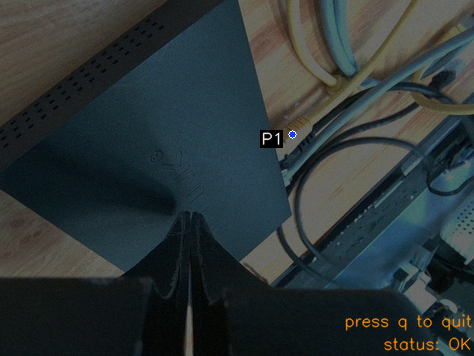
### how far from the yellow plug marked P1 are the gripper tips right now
3.3 inches

